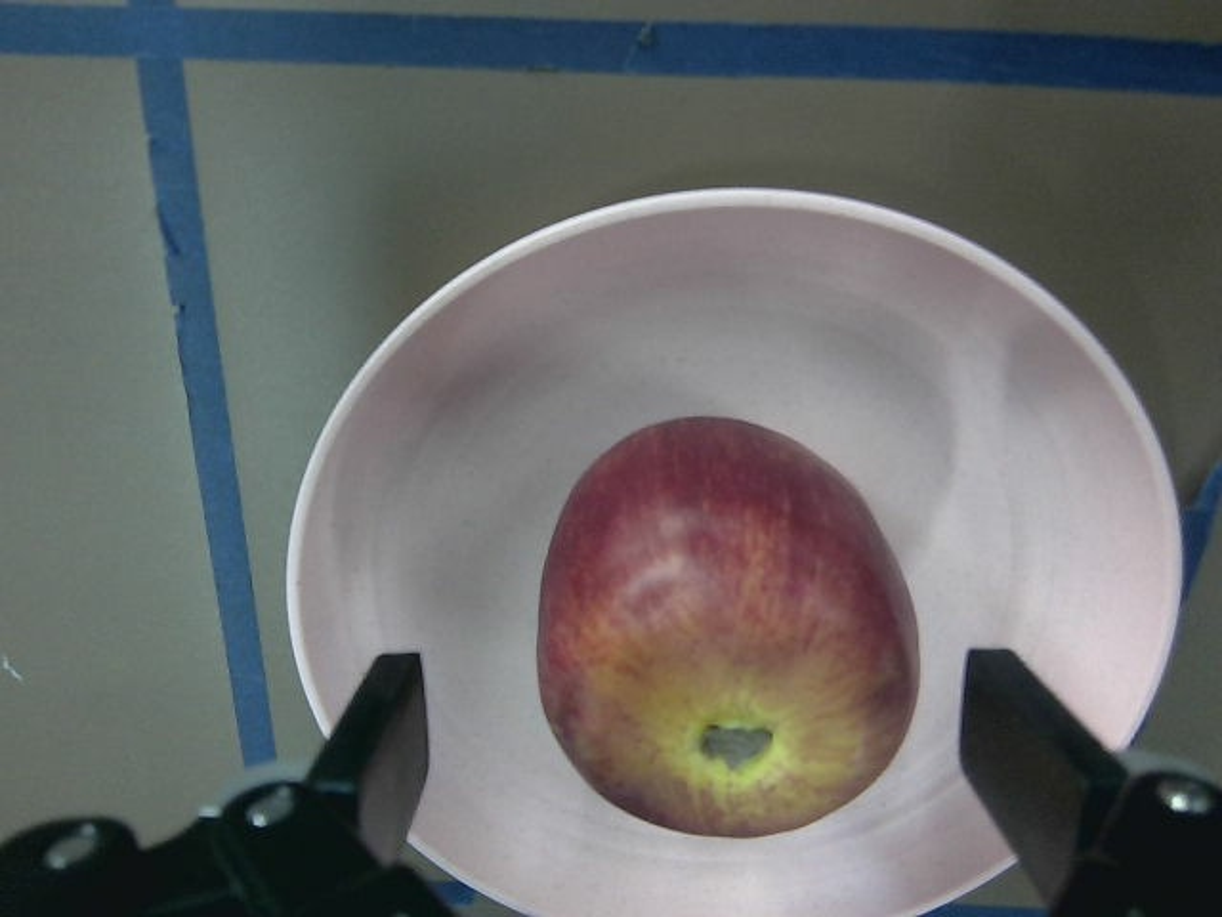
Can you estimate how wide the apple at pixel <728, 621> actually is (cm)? Roughly 6.7 centimeters.
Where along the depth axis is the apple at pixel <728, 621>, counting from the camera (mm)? Roughly 143 millimeters.
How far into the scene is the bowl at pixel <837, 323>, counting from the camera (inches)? Roughly 7.4 inches.
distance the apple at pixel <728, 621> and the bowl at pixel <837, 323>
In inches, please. Roughly 3.0 inches.
